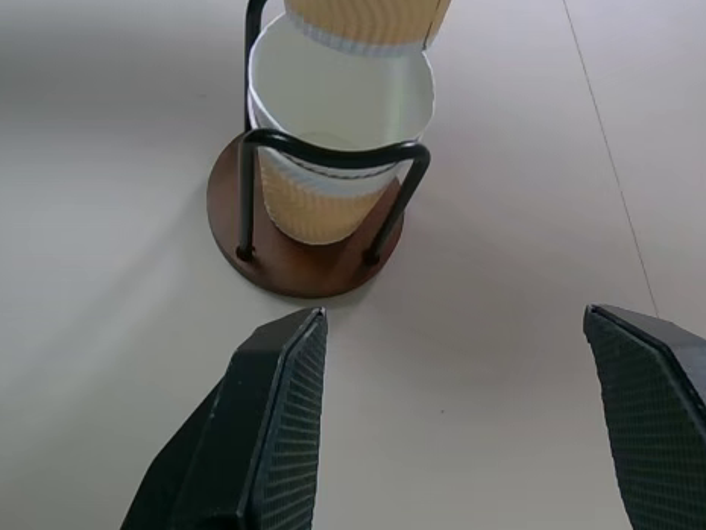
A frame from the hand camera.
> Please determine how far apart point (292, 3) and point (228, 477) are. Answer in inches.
6.4 in
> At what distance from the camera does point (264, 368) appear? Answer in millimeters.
76 mm
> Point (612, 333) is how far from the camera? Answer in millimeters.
91 mm
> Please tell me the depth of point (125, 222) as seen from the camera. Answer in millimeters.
306 mm
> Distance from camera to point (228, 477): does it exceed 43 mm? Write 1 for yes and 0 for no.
1
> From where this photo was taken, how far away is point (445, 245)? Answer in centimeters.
33.4 cm
